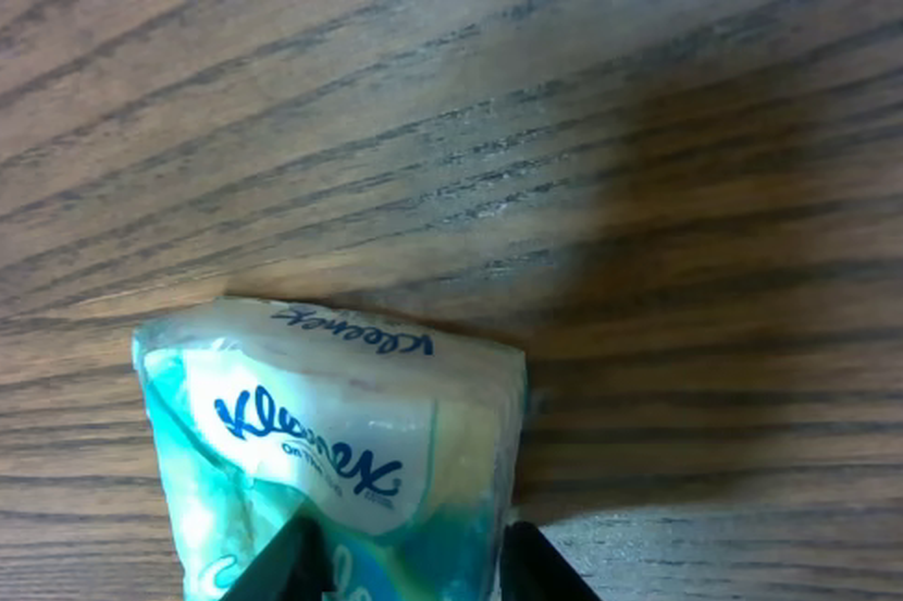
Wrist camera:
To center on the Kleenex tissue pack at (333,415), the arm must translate left.
